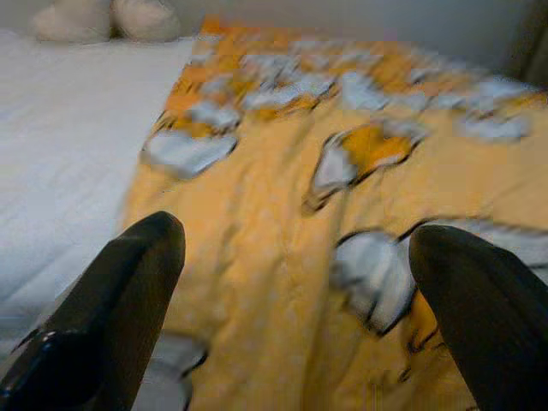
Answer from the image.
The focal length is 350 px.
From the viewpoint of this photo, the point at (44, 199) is 412 mm away.
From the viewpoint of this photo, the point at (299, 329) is 342 mm away.
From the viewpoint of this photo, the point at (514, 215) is 400 mm away.
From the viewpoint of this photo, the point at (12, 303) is 334 mm away.
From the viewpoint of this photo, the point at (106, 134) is 571 mm away.
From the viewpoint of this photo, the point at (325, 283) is 349 mm away.
